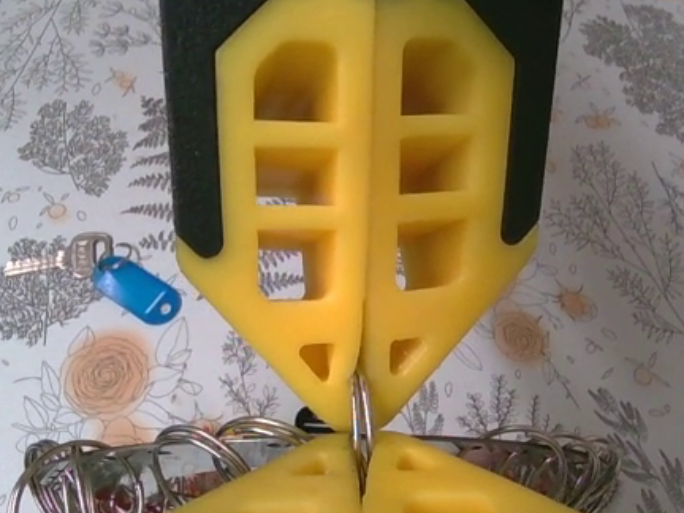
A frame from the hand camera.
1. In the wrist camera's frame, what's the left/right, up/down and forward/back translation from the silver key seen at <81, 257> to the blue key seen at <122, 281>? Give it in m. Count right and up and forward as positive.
[0.025, -0.011, -0.009]
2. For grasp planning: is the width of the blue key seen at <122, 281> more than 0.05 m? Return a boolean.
false
